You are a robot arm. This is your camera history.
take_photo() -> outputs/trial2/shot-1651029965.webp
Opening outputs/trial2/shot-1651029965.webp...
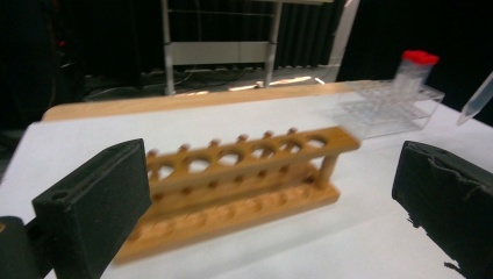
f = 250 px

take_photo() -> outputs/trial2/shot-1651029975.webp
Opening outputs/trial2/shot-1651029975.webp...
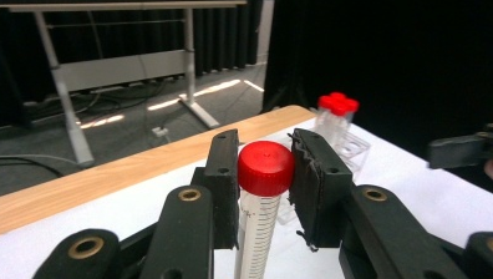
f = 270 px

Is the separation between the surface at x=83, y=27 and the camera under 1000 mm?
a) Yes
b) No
b)
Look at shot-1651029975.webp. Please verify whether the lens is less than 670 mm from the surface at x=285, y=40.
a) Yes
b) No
b)
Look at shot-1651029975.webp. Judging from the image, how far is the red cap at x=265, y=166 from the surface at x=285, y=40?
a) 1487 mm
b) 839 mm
a)
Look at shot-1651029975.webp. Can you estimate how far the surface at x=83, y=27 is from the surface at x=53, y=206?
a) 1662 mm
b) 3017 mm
a)
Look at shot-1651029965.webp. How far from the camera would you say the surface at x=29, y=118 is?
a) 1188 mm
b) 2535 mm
a)
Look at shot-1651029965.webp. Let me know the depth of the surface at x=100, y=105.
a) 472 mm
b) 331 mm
a)
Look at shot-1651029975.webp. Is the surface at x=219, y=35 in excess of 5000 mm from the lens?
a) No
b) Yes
a)
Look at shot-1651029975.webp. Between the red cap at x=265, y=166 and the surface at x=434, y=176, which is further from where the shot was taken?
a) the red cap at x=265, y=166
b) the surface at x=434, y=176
b)
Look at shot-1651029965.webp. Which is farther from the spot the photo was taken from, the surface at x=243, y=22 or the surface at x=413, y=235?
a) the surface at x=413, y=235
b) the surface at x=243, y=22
b)
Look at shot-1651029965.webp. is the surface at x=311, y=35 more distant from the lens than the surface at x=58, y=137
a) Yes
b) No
a)
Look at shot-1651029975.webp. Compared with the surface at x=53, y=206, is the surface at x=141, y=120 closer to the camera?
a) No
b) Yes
a)
